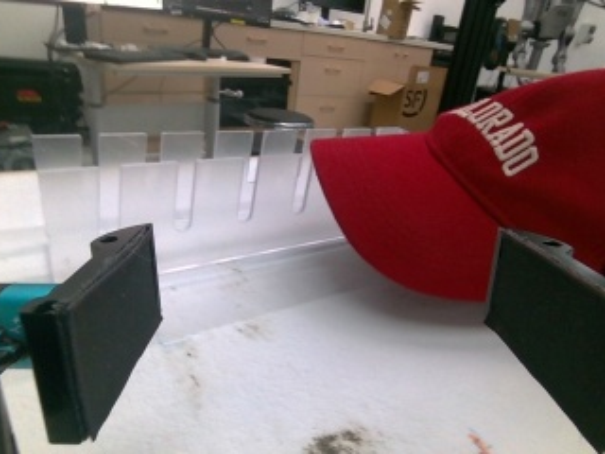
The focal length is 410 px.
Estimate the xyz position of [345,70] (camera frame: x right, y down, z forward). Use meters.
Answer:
(0.312, -1.163, 3.075)

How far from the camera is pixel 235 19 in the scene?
1.92 meters

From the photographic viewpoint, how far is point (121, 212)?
0.680 ft

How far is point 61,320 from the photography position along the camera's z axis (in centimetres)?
5.9

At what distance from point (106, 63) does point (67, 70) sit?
50.77 inches

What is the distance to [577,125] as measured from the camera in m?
0.23

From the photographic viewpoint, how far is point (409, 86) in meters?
3.08

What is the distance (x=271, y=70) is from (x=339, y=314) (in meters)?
1.66

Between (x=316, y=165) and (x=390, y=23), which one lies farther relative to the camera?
(x=390, y=23)

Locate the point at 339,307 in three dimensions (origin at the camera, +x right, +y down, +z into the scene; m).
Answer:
(0.020, 0.045, 0.232)

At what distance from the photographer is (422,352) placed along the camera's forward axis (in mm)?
207

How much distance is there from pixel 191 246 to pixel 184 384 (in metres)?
0.09

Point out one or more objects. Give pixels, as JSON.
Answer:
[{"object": "clear slotted acrylic rack", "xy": [193, 199]}]

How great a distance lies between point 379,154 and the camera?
9.60 inches

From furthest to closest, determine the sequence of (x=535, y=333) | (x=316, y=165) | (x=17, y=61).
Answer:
(x=17, y=61)
(x=316, y=165)
(x=535, y=333)

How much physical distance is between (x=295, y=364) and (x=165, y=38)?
102.58 inches

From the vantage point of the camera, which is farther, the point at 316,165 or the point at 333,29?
the point at 333,29

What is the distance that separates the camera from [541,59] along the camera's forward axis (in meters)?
3.31
